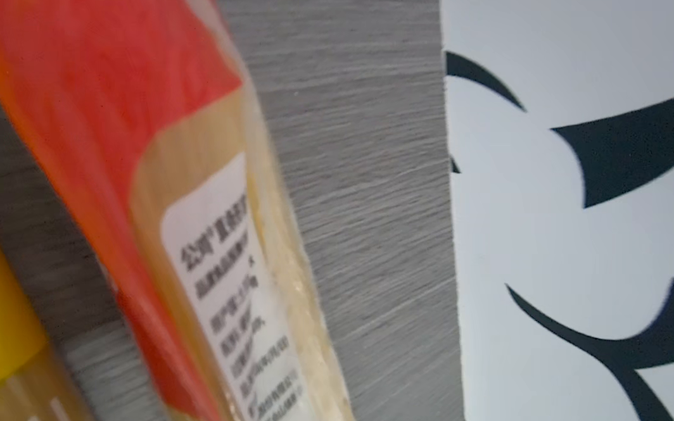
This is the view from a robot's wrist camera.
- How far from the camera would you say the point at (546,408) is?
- 0.294 meters.
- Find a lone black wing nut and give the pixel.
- I can't spot any lone black wing nut.
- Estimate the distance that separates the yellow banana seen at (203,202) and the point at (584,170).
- I don't see any yellow banana in this image.
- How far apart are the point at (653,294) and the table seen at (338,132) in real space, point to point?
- 0.186 meters.
